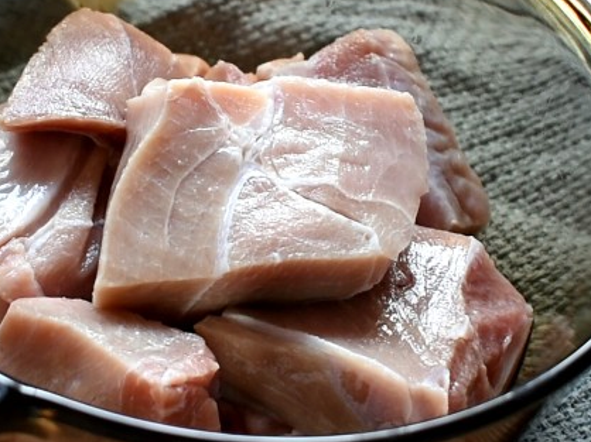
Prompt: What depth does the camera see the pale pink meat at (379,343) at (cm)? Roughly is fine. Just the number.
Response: 45

